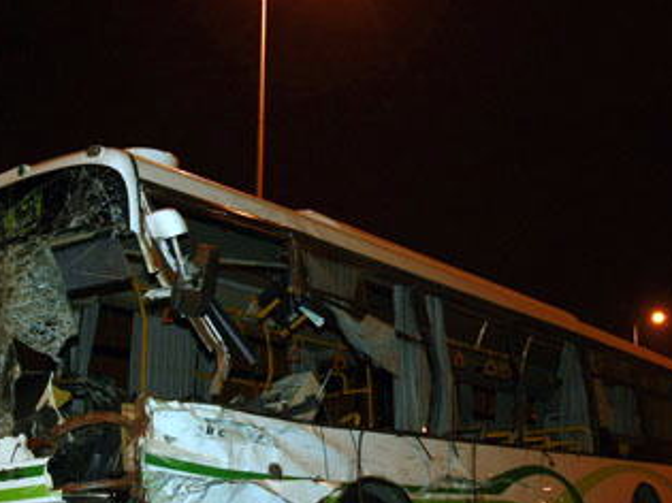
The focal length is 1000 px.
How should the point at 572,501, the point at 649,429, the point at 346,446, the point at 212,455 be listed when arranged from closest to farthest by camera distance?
the point at 212,455 → the point at 346,446 → the point at 572,501 → the point at 649,429

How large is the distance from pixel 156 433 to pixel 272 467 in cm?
94

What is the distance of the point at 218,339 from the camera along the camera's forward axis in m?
6.06

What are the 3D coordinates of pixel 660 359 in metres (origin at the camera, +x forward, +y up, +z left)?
(13.70, -1.50, -4.52)

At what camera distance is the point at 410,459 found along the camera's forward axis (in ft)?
25.0

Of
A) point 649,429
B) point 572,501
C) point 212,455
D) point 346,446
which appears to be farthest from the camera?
point 649,429

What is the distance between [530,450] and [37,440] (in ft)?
17.1

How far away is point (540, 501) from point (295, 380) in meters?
3.76

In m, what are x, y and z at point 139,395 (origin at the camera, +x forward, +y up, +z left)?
(5.68, -0.82, 1.11)

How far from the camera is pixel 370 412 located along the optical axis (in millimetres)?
7707

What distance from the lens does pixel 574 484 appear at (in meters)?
10.2

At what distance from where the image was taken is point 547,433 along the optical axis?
9965mm

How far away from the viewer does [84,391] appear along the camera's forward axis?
6065 mm

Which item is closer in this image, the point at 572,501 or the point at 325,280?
the point at 325,280

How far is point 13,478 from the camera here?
584cm

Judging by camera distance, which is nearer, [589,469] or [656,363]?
[589,469]

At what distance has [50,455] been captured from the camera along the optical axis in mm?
5727

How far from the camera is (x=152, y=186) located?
6.19 meters

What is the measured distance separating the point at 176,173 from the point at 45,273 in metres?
1.01

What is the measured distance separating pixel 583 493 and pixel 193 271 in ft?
20.4

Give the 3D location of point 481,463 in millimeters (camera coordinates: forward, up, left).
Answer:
(8522, -1834, -1253)

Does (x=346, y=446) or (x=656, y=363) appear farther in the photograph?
(x=656, y=363)

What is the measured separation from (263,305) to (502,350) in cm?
323
